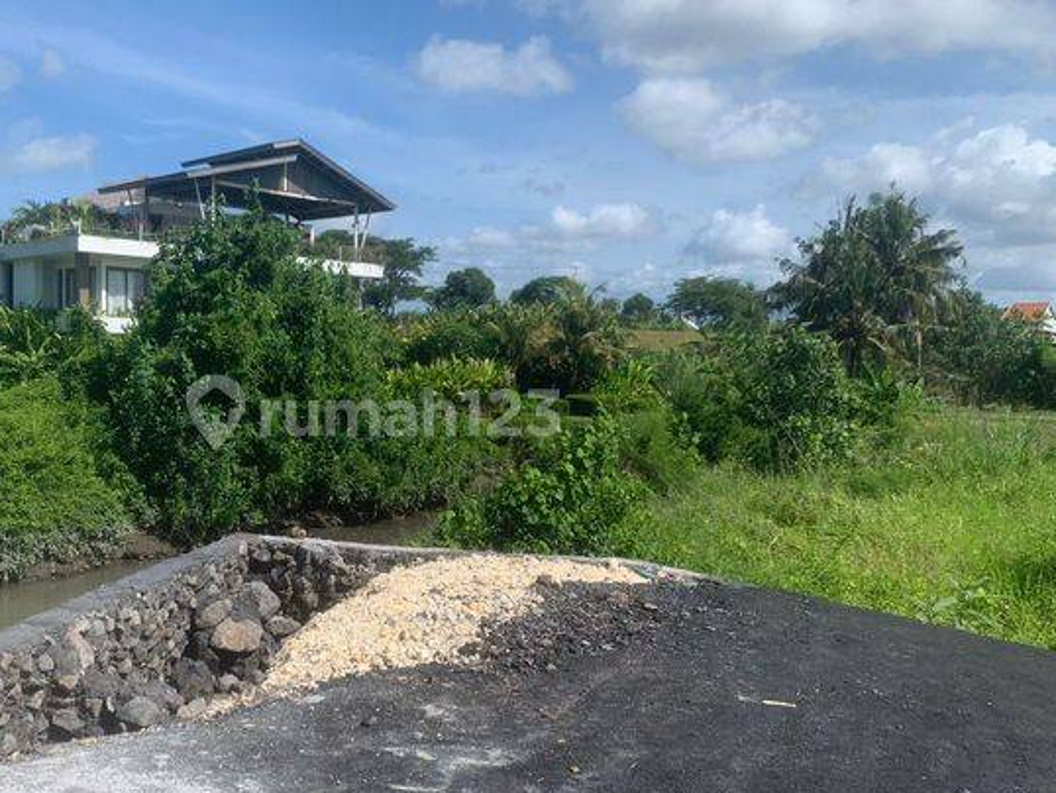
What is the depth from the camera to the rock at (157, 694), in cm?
724.0
